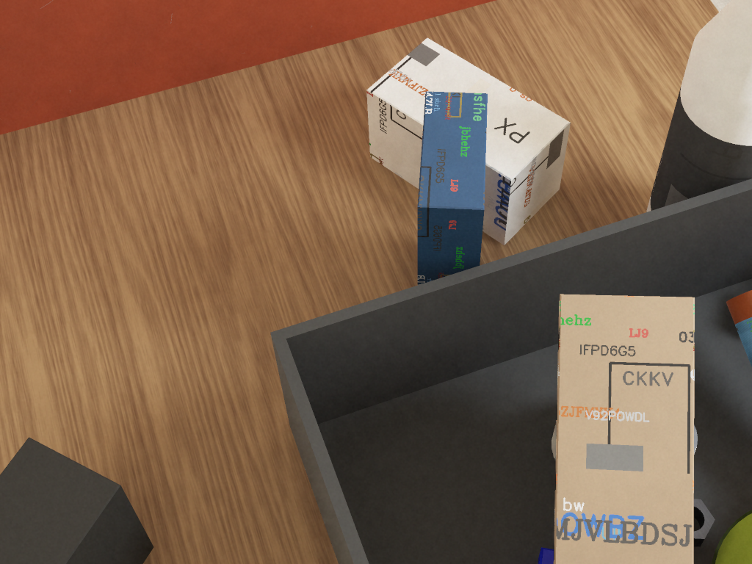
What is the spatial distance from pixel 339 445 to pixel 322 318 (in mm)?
120

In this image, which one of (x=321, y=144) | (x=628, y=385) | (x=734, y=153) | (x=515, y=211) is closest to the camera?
(x=628, y=385)

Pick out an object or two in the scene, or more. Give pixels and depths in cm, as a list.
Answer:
- box [451,184]: 65.3 cm

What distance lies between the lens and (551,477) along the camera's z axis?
73.1cm

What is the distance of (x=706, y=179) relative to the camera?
0.723m

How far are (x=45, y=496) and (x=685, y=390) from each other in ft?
1.154

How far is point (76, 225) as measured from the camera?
0.858m

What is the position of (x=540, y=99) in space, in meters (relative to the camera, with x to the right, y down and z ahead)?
(0.131, -0.146, 0.914)

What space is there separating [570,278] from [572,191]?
16.0cm

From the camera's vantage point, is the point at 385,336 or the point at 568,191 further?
the point at 568,191

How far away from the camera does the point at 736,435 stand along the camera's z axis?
2.440ft

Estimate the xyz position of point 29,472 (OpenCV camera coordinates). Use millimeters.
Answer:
(-194, 107, 641)

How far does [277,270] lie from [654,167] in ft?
0.977

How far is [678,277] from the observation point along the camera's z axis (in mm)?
770

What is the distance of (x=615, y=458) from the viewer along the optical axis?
0.598 metres

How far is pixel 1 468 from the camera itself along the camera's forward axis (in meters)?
0.750

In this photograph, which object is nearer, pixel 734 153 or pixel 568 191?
pixel 734 153

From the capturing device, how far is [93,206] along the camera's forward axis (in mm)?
868
